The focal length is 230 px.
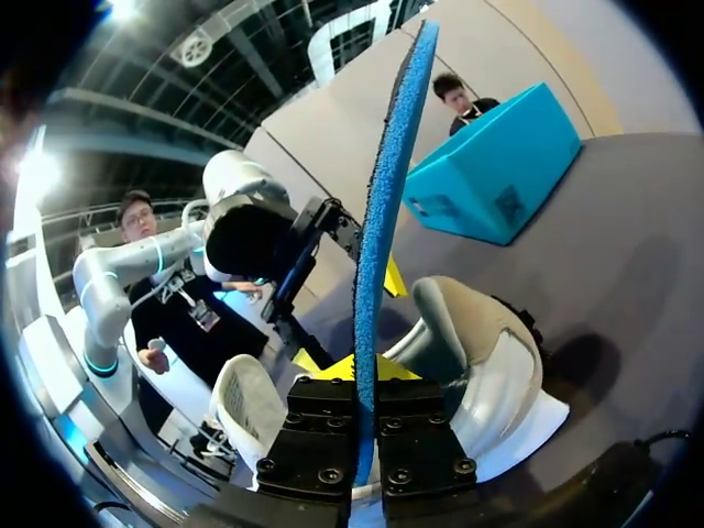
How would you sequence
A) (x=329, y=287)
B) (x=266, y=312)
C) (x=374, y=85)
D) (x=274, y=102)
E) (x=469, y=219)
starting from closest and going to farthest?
(x=266, y=312), (x=469, y=219), (x=374, y=85), (x=329, y=287), (x=274, y=102)

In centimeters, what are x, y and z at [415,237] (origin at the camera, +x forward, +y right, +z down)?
(60.1, 12.6, -8.9)

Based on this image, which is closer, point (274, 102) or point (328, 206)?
point (328, 206)

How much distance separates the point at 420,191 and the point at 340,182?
4.076 feet

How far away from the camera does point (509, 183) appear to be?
9.71 inches

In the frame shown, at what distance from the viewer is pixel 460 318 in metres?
0.094

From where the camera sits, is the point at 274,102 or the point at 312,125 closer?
the point at 312,125

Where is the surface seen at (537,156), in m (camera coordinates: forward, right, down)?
(0.240, 0.247, -0.166)

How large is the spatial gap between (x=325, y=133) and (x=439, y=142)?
0.855m

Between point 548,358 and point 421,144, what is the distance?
177.7 centimetres

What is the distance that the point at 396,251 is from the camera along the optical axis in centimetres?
63.3

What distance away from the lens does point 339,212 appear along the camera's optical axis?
0.606 feet

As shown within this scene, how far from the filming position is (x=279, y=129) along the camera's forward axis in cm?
136.0

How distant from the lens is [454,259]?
35.9 cm

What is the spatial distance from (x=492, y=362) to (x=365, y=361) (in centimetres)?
5.3

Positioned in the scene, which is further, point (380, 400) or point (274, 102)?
point (274, 102)

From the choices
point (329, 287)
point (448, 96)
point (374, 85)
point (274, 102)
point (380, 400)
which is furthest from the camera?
point (274, 102)

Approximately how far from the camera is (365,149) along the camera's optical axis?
1524 millimetres

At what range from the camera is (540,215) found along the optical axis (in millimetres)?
249

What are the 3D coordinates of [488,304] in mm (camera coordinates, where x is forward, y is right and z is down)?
(96, 56, 16)

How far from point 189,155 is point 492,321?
618.5cm

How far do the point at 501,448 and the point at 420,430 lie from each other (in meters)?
0.065

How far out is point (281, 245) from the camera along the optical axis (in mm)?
202
